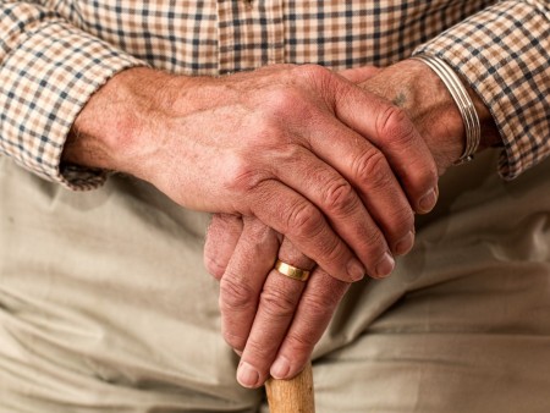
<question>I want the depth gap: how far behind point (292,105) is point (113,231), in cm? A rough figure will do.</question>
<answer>The depth of point (113,231) exceeds that of point (292,105) by 15 cm.</answer>
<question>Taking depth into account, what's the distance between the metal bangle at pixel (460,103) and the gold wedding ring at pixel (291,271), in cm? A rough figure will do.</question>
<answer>The metal bangle at pixel (460,103) and the gold wedding ring at pixel (291,271) sit about 15 cm from each other.</answer>
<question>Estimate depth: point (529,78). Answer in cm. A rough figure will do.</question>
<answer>The estimated depth of point (529,78) from the camera is 88 cm.</answer>
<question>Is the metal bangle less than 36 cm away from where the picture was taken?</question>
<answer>No</answer>
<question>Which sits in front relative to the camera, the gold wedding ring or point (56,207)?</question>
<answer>Comparing the gold wedding ring with point (56,207), the nearer to the camera is the gold wedding ring.</answer>
